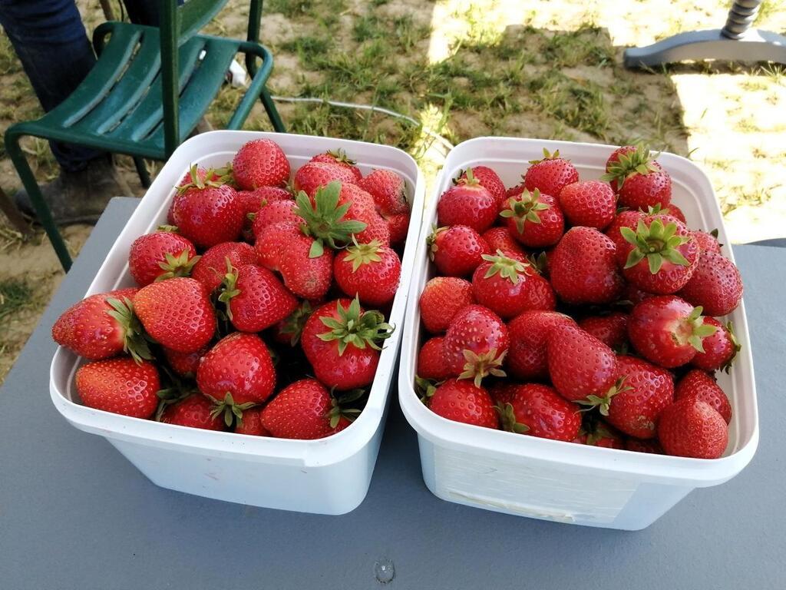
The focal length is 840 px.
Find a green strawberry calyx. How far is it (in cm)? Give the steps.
Location: (356, 327)
Edge pixels: (322, 323), (394, 329)
Size in the image = sqrt((394 - 322)**2 + (329 - 323)**2) = 72 px
Actual size ~ 3.6 cm
Distance = focal length * actual size / size in the image = 840 * 3.6 / 72 = 42.0 cm
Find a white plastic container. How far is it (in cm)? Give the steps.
Location: (562, 462)
Edge pixels: (553, 140), (578, 522)
Size in the image = sqrt((578 - 553)**2 + (522 - 140)**2) = 383 px
Actual size ~ 18.7 cm
Distance = focal length * actual size / size in the image = 840 * 18.7 / 383 = 41.0 cm
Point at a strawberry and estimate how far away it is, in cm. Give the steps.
Location: (102, 327)
Edge pixels: (52, 327), (140, 327)
Size in the image = 140 - 52 = 88 px
Actual size ~ 4.4 cm
Distance = focal length * actual size / size in the image = 840 * 4.4 / 88 = 42.0 cm
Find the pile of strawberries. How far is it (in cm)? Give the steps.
Location: (250, 299)
Edge pixels: (87, 403), (407, 202)
Size in the image = sqrt((407 - 87)**2 + (403 - 202)**2) = 378 px
Actual size ~ 19.6 cm
Distance = focal length * actual size / size in the image = 840 * 19.6 / 378 = 43.6 cm
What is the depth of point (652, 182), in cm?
48.3
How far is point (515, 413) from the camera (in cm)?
40.7
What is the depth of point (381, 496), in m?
0.461
